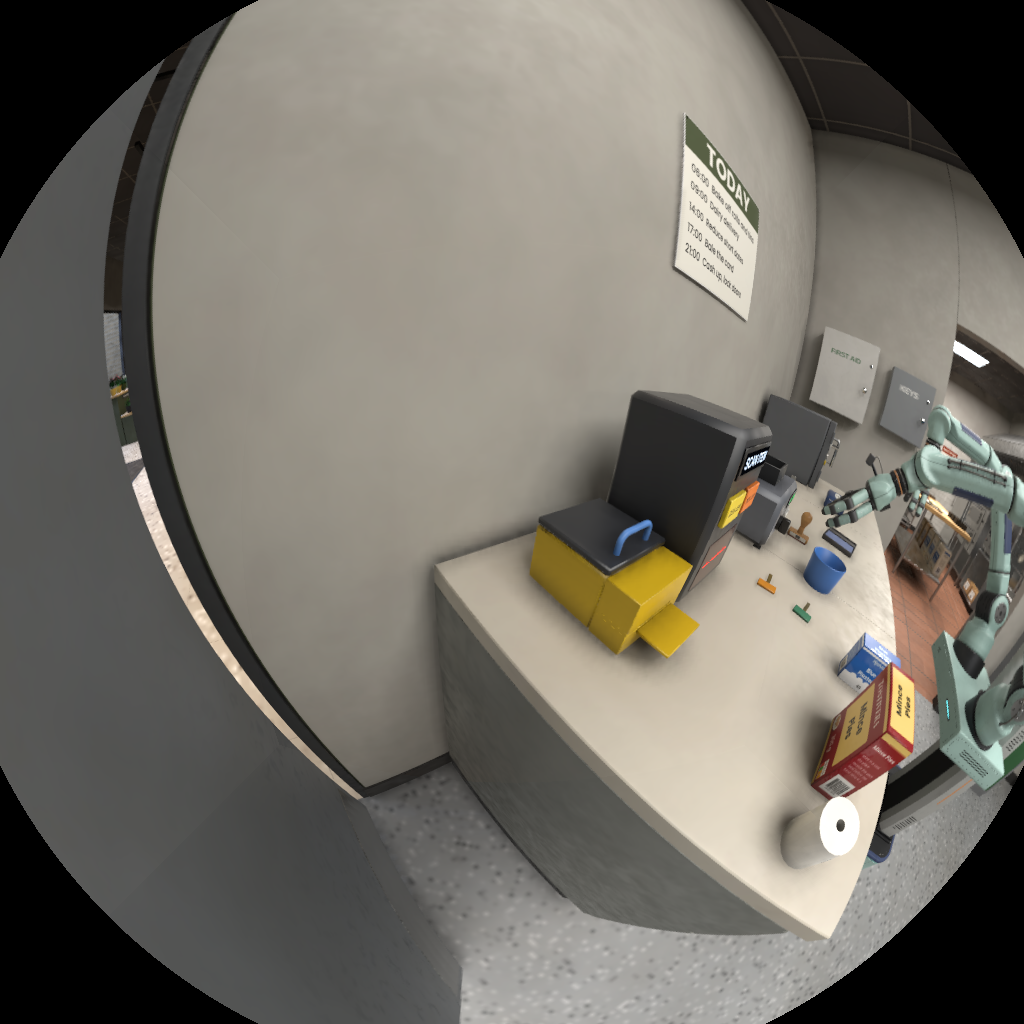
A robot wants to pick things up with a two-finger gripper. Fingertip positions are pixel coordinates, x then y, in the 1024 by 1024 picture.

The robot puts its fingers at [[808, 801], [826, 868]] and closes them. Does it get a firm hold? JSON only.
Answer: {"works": true}

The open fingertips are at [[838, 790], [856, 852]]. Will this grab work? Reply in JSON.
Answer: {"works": false, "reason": "misses"}

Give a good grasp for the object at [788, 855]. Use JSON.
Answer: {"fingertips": [[811, 800], [822, 870]]}

